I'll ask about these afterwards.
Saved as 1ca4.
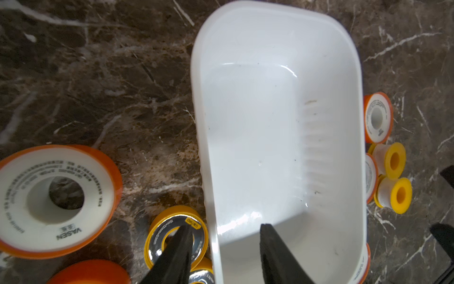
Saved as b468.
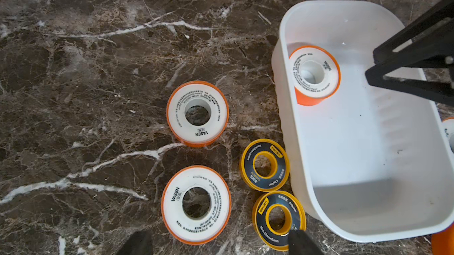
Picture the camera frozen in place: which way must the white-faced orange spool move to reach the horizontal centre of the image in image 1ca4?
Right
